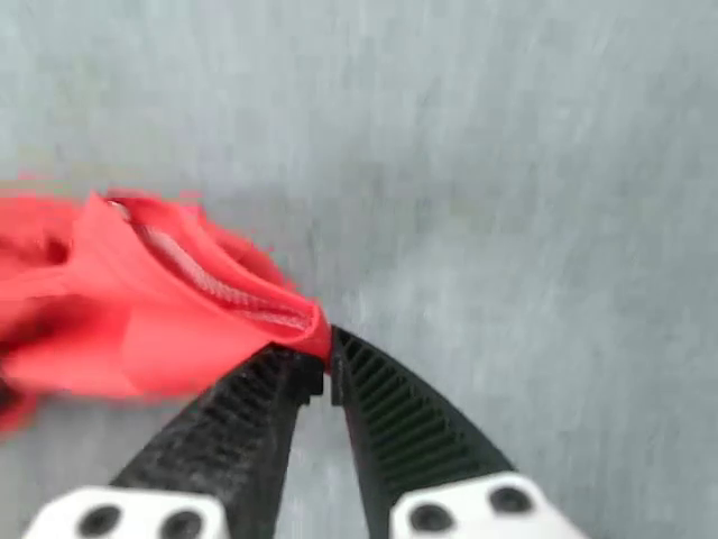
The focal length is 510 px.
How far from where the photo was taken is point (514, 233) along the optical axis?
28.8 cm

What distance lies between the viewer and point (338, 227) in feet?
0.953

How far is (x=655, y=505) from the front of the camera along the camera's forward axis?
28.0cm

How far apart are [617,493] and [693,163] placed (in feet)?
0.618

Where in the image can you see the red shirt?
[147, 304]

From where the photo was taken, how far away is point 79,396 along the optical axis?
0.289 meters

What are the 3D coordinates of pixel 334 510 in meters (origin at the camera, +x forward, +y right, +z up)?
(0.283, -0.010, -0.137)

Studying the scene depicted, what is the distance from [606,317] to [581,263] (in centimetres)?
3.3

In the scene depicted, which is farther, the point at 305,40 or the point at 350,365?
the point at 305,40

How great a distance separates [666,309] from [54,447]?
352 mm

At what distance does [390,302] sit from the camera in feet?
0.944

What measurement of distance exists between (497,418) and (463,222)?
0.362 ft

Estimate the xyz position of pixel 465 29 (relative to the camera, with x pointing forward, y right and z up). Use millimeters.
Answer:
(293, 65, 134)

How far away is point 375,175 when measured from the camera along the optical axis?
291 mm

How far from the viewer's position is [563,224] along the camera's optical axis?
287 mm

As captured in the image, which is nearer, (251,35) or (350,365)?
(350,365)

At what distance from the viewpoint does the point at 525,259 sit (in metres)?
0.287
